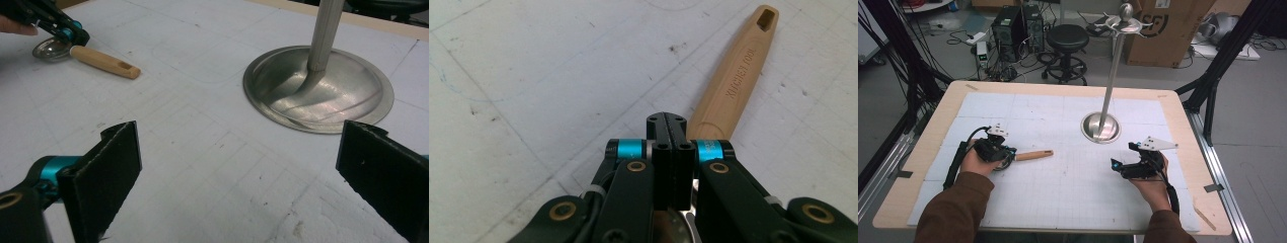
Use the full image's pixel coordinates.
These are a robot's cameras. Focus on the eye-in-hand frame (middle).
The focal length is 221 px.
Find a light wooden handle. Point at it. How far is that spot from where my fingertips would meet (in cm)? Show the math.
Where the fingertips would meet: at (662, 136), depth ≈ 11.4 cm
Light wooden handle: at (738, 76), depth ≈ 12.9 cm
Forward = object depth - fingertip depth = 12.9 - 11.4 = 1.5 cm
Right of the fingertips ≈ 4.6 cm
Down from the fingertips ≈ -3.4 cm
Total distance = sqrt(forward^2 + right^2 + down^2) = sqrt(1.5^2 + 4.6^2 + (-3.4)^2) = 5.9 cm
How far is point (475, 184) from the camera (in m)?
0.11
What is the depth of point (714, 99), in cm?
12.3
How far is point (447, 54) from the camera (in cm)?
13.3
